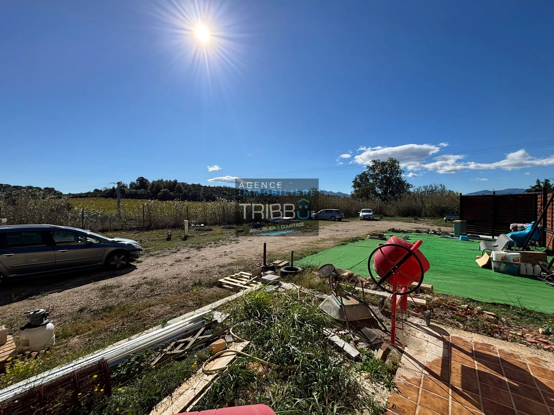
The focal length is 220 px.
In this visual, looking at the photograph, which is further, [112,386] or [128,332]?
[128,332]

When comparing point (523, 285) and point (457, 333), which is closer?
point (457, 333)

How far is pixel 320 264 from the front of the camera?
6609mm

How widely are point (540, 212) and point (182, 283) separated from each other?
14.1m

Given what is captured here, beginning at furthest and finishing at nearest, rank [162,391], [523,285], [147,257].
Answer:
[147,257] > [523,285] > [162,391]

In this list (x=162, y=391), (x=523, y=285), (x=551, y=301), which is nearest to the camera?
(x=162, y=391)

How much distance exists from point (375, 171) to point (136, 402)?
45.9 meters

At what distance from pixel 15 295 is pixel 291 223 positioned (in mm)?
15853

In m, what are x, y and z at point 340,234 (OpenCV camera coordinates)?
(3.81, 1.64, 12.87)

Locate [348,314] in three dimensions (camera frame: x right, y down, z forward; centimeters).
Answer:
(106, 158, 318)

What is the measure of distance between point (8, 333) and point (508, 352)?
6951mm

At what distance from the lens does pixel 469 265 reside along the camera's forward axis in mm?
6309

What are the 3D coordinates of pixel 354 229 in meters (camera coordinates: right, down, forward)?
(5.55, 1.57, 15.36)

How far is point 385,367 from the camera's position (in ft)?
7.67

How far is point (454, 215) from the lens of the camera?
18.0 metres

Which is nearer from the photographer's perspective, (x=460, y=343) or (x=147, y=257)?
(x=460, y=343)

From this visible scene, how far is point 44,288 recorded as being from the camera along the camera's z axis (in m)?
5.05

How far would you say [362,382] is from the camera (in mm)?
2146

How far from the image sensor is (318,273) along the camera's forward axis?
551 centimetres

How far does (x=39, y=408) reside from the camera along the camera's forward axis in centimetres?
172

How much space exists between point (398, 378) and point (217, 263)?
586 centimetres

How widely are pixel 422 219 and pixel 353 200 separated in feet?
27.1

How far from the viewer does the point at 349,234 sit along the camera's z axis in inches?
504
